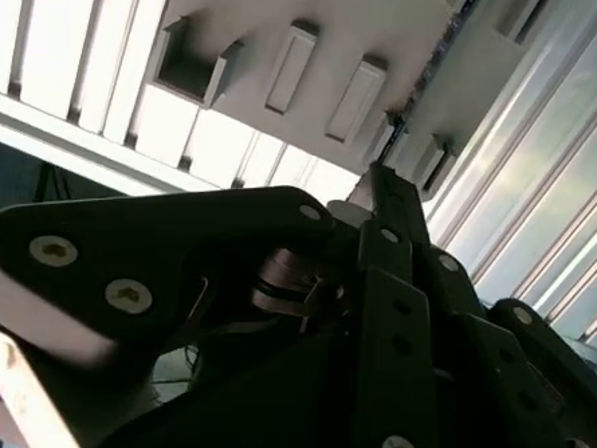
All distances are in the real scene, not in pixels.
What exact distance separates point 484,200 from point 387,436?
337mm

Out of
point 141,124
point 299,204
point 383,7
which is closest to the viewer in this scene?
point 299,204

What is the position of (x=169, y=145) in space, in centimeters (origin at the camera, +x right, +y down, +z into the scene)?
(-9.0, -5.5, 38.5)

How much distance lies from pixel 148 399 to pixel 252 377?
1.6cm

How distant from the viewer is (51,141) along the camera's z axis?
39.2 cm

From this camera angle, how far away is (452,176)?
14.65 inches

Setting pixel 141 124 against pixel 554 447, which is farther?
pixel 141 124

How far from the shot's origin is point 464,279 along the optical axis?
0.126 m

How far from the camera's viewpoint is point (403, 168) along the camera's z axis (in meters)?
0.363

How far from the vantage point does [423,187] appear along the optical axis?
1.157 ft

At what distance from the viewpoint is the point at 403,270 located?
0.115 metres

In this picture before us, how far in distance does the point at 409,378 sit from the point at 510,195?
327mm

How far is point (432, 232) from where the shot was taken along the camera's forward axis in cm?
39.7

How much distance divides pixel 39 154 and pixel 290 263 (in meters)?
0.342

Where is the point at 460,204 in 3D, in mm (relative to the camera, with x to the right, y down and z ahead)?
(119, -14, 383)

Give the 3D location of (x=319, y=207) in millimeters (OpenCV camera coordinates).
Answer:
(5, -4, 123)

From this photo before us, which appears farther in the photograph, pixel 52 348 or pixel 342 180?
pixel 342 180

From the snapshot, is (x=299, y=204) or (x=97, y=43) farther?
(x=97, y=43)

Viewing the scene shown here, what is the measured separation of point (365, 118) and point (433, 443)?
29.5 cm

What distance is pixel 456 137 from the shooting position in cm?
35.1

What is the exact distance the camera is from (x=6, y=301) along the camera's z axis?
3.03 inches

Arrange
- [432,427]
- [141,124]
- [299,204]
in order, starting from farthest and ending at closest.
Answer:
[141,124] → [299,204] → [432,427]

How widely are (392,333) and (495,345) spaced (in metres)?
0.023
